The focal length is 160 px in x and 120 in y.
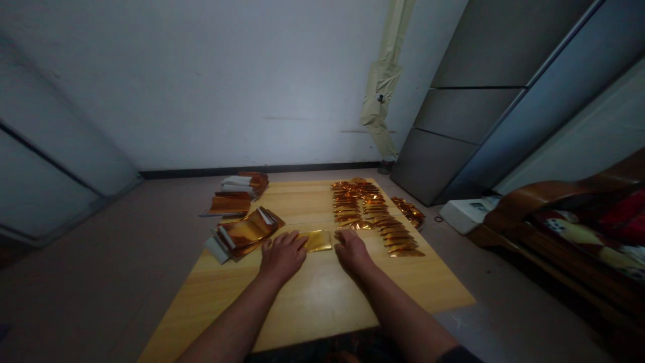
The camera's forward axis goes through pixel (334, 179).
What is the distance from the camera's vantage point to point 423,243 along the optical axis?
0.45m

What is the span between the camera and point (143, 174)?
1.59 meters

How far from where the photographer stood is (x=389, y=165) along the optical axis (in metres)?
1.94

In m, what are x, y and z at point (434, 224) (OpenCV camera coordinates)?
(0.747, 0.449, 1.189)

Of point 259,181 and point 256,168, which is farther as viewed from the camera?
point 256,168

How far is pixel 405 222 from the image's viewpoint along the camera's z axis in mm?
528

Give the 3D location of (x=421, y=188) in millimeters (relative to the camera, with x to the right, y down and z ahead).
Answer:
(748, 106, 1373)

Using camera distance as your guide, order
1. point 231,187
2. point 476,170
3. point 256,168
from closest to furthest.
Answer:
point 231,187 → point 476,170 → point 256,168

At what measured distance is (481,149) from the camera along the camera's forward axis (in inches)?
37.62

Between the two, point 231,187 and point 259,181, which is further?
point 259,181

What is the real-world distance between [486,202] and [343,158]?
4.306ft

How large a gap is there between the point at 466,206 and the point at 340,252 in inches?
47.71

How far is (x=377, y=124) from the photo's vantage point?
1.64 m

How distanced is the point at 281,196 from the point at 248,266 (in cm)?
30.5

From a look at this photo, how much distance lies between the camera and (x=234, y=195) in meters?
0.55

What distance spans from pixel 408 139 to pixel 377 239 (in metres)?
1.28

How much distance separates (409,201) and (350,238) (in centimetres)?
127.4

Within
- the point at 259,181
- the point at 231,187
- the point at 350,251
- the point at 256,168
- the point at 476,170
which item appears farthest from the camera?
the point at 256,168

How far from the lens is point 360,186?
0.69 meters

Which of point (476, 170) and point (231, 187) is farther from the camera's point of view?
point (476, 170)

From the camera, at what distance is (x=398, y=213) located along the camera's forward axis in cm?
56.9

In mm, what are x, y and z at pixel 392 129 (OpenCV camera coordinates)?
(621, -713, 1712)

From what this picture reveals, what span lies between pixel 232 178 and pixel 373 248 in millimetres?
545
